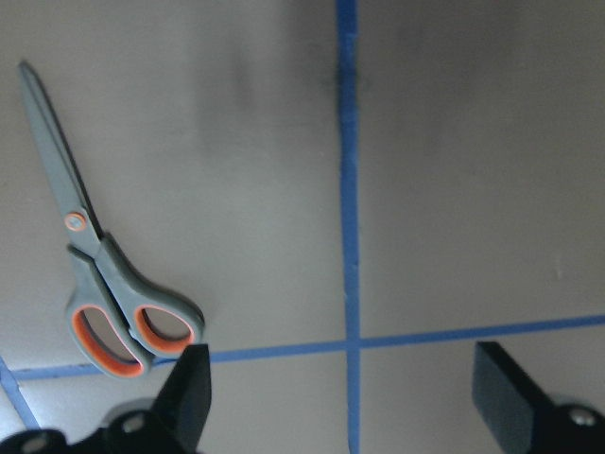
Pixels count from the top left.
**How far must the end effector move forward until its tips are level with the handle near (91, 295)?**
About 11.6 cm

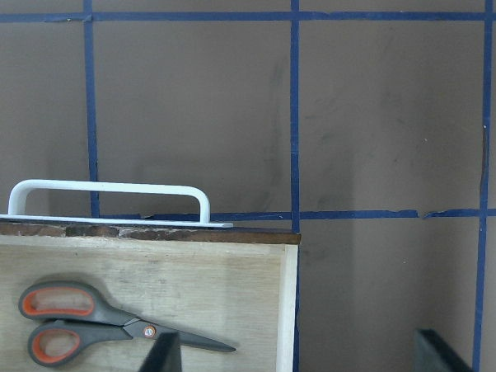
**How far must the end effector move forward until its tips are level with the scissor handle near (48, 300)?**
About 18.3 cm

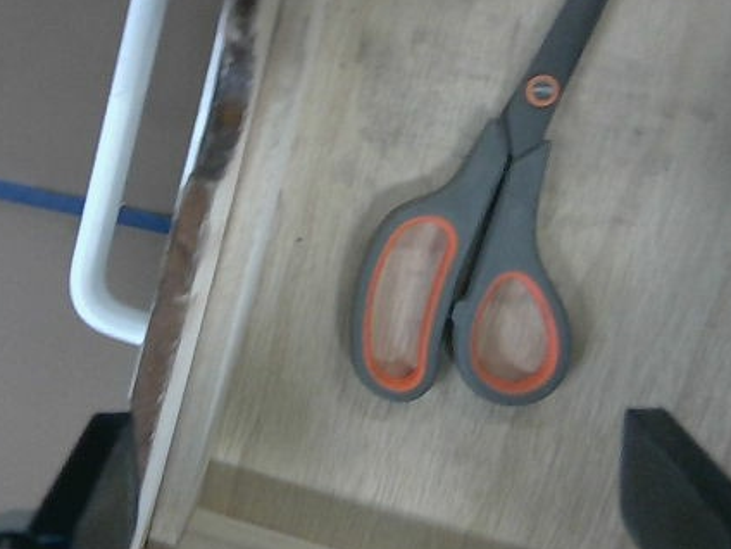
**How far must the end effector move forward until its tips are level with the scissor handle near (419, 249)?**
About 12.2 cm

